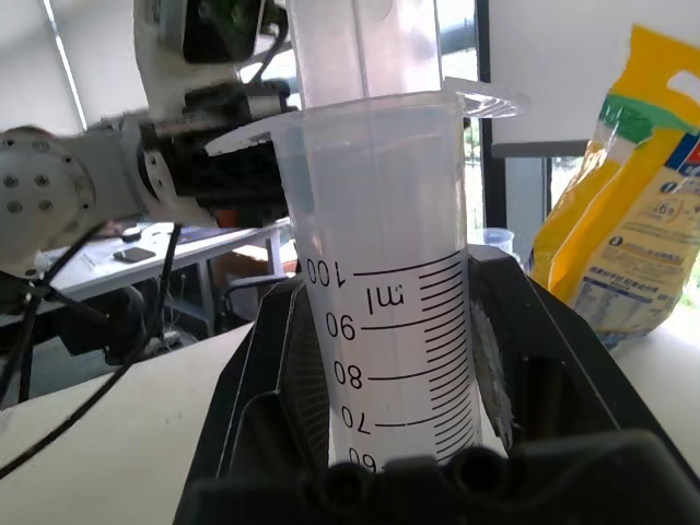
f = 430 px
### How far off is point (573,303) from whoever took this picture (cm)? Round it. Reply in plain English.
Looking through the camera, point (573,303) is about 38 centimetres away.

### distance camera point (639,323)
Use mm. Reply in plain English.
The range from the camera to point (639,323) is 381 millimetres.

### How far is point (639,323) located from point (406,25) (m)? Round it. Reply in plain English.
Going straight from point (639,323) to point (406,25) covers 0.41 metres.

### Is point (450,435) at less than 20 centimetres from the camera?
yep

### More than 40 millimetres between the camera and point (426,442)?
yep

